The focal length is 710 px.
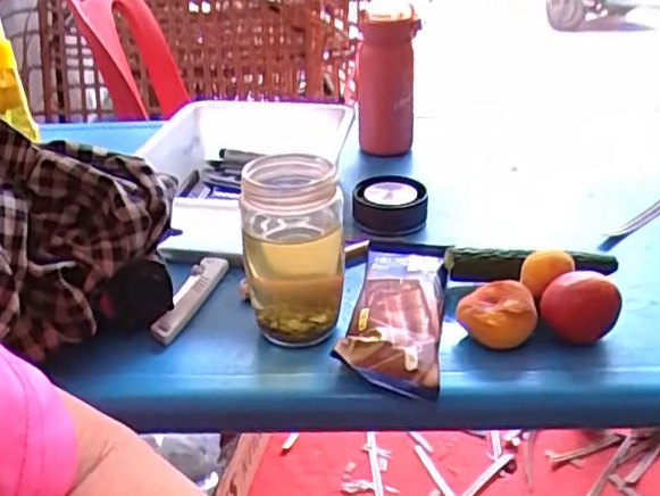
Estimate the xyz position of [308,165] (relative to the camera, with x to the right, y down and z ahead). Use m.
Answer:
(-0.016, -0.059, 0.508)

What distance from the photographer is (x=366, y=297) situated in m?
0.571

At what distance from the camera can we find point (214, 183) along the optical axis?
747 mm

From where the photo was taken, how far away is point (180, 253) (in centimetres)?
63.3

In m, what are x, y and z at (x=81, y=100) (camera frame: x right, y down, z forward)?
(-0.491, -0.290, 1.385)

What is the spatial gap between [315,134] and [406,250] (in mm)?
195

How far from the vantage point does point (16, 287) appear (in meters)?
0.463

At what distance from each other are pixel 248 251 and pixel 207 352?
85 millimetres

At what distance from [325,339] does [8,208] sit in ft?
0.810

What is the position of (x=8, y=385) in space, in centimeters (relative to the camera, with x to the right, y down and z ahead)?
(-10.5, 4.5, 22.8)

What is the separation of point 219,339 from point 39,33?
1.113 meters

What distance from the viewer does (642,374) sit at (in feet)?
1.707

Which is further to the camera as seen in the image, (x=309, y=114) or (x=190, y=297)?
(x=309, y=114)

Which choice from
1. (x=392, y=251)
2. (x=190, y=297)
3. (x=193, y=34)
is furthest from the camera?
(x=193, y=34)

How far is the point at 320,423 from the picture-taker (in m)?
0.510

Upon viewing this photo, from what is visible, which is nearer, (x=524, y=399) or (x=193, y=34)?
(x=524, y=399)

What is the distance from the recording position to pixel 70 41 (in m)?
1.350

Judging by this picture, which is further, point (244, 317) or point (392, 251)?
point (392, 251)

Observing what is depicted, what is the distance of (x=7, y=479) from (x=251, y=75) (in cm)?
135.7

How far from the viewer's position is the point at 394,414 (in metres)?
0.505

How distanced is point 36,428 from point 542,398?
37.5 centimetres

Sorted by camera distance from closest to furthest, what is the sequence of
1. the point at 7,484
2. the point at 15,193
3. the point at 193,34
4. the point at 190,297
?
1. the point at 7,484
2. the point at 15,193
3. the point at 190,297
4. the point at 193,34

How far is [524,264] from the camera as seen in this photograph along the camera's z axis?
1.877 ft
